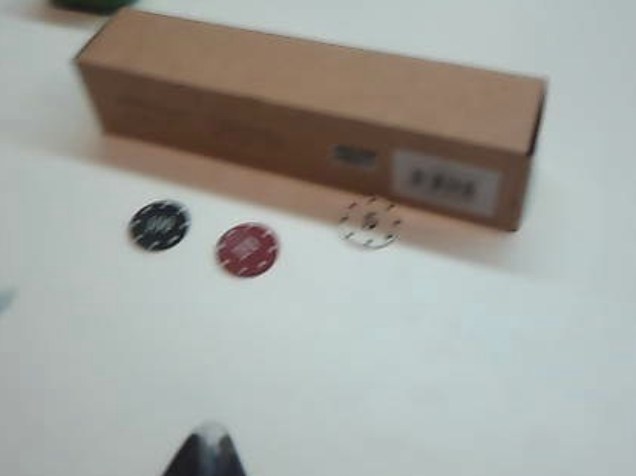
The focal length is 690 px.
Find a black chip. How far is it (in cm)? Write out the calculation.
Pixel: (161, 222)
Endpoints: (133, 239), (186, 213)
Span in the image = sqrt((186 - 133)**2 + (239 - 213)**2) = 59 px
True span ~ 3.7 cm
Distance = focal length * true span / span in the image = 690 * 3.7 / 59 = 43.3 cm
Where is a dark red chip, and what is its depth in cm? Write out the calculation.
Pixel: (245, 248)
Endpoints: (216, 250), (278, 250)
Span in the image = 278 - 216 = 62 px
True span ~ 3.8 cm
Distance = focal length * true span / span in the image = 690 * 3.8 / 62 = 42.3 cm
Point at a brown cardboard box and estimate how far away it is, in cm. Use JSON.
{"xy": [437, 136], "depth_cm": 38.1}
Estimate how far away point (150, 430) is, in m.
0.358
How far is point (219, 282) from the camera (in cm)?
41.2
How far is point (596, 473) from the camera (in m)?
0.320
